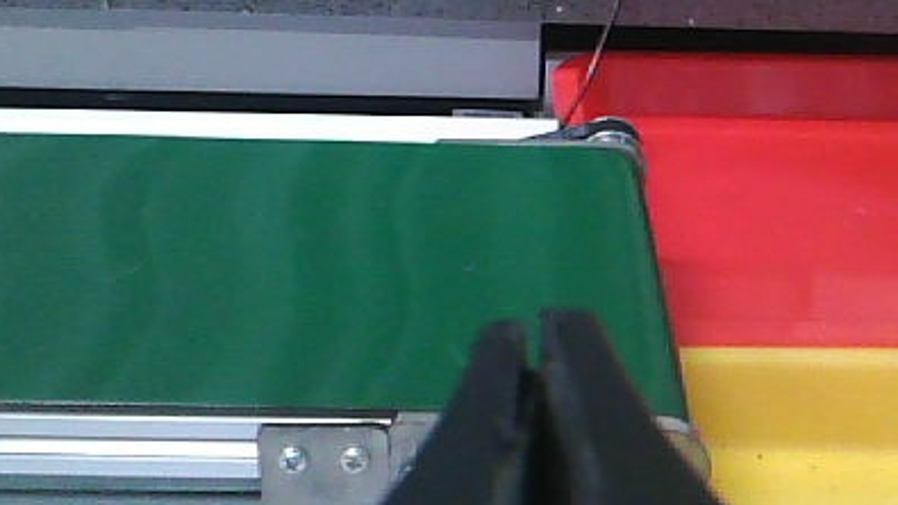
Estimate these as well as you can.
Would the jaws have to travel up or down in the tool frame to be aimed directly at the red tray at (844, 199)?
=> Down.
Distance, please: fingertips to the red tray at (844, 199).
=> Approximately 17.3 in.
